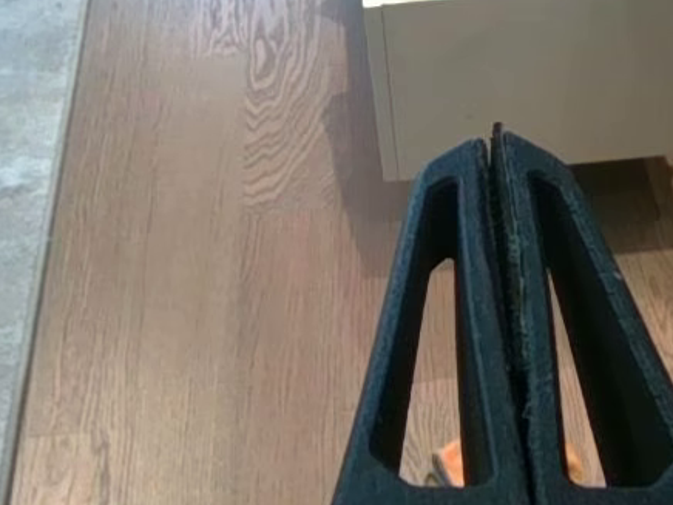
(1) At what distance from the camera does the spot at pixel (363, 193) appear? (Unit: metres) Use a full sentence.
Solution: The distance from the camera to the spot at pixel (363, 193) is 1.39 m.
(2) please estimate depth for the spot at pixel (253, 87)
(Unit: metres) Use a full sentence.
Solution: In this image, the depth of the spot at pixel (253, 87) is roughly 1.53 m.
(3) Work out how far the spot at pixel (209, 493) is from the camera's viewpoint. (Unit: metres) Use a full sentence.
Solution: The distance between the camera and the spot at pixel (209, 493) comes out to 1.17 m.
